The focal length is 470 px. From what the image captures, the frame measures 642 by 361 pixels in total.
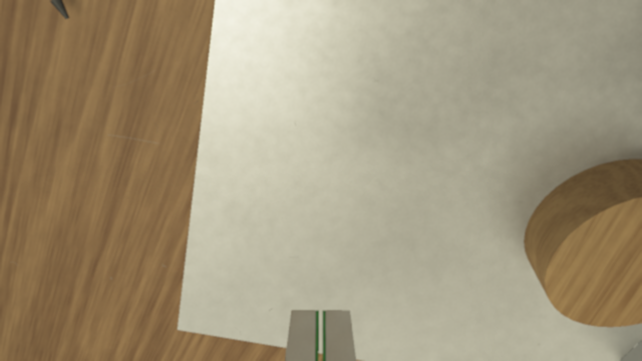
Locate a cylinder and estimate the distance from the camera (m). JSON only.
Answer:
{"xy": [592, 245], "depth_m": 0.153}

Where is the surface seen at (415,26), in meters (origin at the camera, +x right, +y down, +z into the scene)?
(0.027, -0.045, 0.136)

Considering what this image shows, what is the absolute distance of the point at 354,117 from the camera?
152 mm

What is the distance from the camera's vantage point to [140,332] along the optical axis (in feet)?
0.69

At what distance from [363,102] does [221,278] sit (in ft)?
0.31

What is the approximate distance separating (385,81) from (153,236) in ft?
0.34

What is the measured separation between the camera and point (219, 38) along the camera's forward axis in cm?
13.9

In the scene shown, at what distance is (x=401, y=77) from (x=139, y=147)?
9.0 cm

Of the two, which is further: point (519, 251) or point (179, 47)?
point (519, 251)

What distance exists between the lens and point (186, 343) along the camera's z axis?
0.21 m

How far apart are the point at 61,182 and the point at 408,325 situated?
150 millimetres

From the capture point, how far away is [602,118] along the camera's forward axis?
0.496 ft

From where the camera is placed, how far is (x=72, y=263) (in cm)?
18.8

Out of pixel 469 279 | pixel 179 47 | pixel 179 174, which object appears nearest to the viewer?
pixel 179 47

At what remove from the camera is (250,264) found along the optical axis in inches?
7.36

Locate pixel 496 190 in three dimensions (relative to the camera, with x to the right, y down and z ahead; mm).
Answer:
(62, 3, 167)

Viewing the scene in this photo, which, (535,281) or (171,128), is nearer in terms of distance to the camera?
(171,128)

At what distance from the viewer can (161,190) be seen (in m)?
0.17
